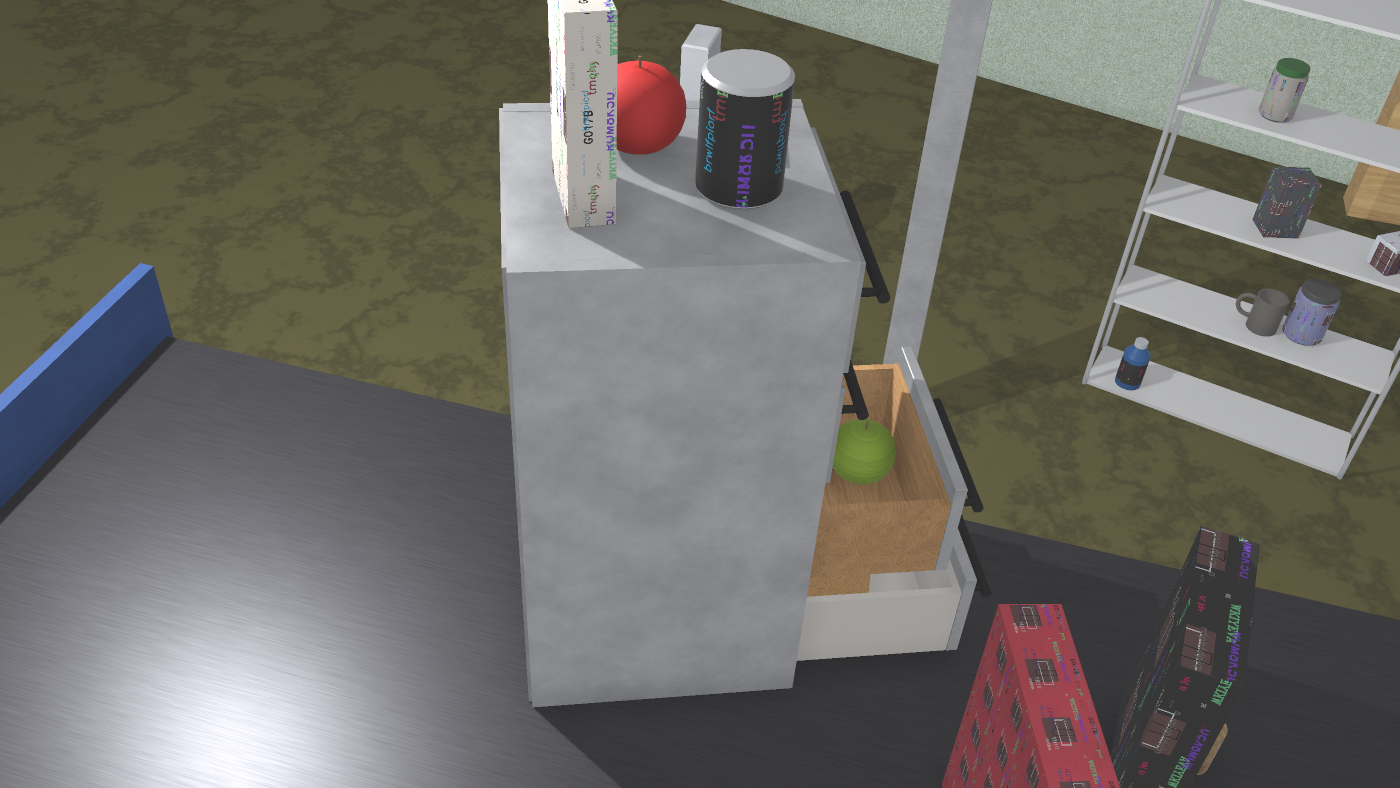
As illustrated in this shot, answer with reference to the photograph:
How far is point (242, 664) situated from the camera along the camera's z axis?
136.7 centimetres

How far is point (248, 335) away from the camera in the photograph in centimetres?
310.5

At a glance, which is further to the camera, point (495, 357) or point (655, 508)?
point (495, 357)

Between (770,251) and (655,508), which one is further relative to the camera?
(655,508)

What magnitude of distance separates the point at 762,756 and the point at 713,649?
0.120 meters

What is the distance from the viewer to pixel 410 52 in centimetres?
423.9

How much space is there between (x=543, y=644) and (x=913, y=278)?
1602mm

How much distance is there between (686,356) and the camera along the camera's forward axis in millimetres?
1055

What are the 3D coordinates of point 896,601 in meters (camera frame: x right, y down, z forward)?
(0.205, 0.216, 1.342)

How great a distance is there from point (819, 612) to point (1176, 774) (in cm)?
37.2

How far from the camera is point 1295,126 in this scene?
2.588 m

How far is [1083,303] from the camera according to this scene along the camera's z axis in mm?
3375

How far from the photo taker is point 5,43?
414.6 cm

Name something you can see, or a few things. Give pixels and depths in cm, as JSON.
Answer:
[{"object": "can", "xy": [743, 128], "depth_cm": 100.6}]

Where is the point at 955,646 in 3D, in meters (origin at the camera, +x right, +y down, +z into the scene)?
(0.279, 0.275, 1.404)

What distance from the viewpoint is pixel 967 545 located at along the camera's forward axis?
144.0 cm

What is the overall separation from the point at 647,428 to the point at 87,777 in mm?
671

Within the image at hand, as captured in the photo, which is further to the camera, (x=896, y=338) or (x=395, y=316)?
(x=395, y=316)
